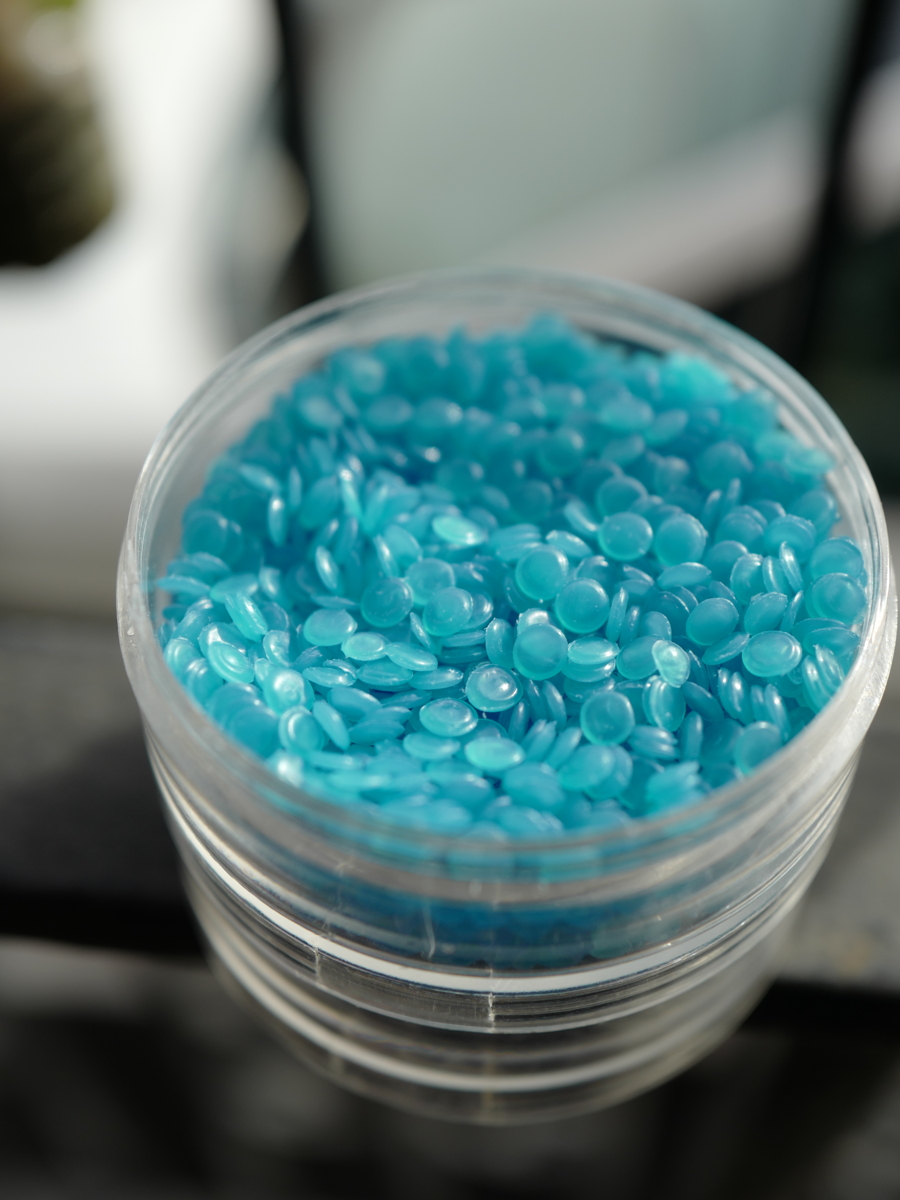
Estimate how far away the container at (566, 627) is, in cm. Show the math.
Edge pixels: (502, 272), (502, 1121)
Real size ≈ 7.7 cm
Size in the image = 1121 - 272 = 849 px
Focal length ≈ 1450 px
Depth = focal length * real size / size in the image = 1450 * 7.7 / 849 = 13.2 cm
